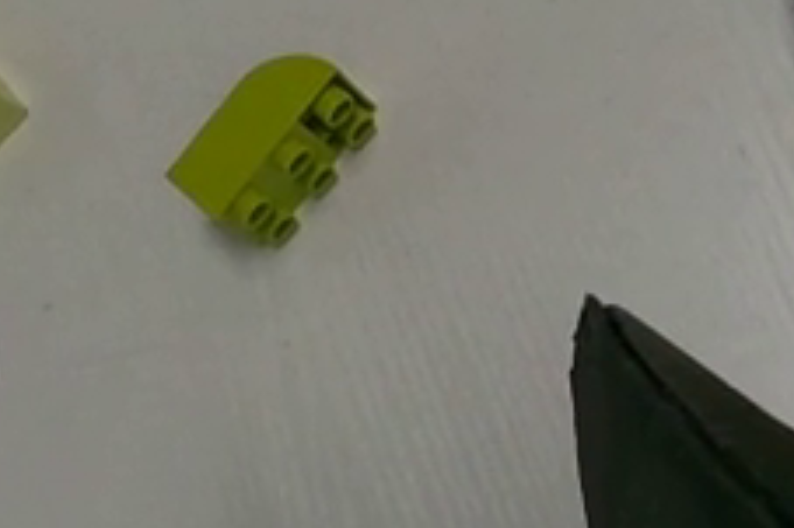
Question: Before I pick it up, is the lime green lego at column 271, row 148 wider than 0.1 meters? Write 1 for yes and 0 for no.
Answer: 0

